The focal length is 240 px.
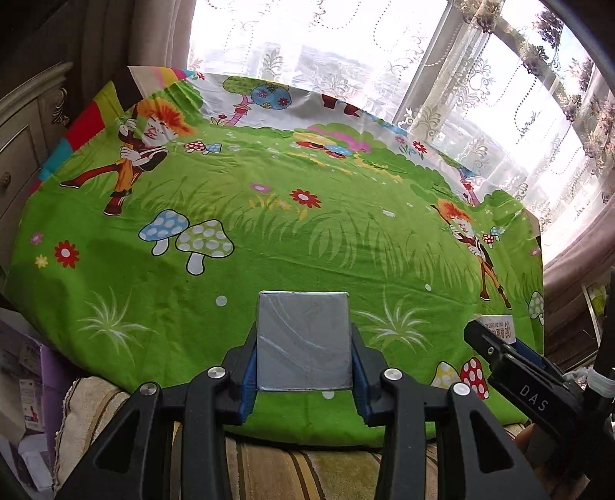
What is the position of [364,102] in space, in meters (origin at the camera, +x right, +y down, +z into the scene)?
(0.167, -0.440, 0.515)

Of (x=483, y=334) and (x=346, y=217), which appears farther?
(x=346, y=217)

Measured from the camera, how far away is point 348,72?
0.448 metres

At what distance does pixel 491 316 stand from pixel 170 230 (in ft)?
1.014

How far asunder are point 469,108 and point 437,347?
71.2 centimetres

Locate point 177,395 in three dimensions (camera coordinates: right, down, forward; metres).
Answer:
(-0.043, 0.044, 0.064)

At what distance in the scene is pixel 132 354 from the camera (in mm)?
136

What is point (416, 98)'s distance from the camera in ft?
1.568

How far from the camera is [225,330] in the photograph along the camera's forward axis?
0.566ft

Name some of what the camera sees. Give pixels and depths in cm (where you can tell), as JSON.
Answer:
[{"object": "striped cushion", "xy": [308, 469], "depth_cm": 11.2}, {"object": "green cartoon cloth", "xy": [269, 239], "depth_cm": 23.9}, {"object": "cream dresser", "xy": [23, 127]}, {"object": "small square grey-white box", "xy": [304, 340], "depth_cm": 9.3}, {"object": "purple storage box", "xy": [23, 389]}]

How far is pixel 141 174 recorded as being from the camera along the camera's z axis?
0.819 ft

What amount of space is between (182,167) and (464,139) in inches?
28.40

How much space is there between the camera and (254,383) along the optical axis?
3.20 inches

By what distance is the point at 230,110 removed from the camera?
416 mm

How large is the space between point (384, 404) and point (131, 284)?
20.6cm

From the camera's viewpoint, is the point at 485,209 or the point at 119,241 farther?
the point at 485,209

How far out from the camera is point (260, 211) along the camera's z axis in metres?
0.257

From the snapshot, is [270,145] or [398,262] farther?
[270,145]
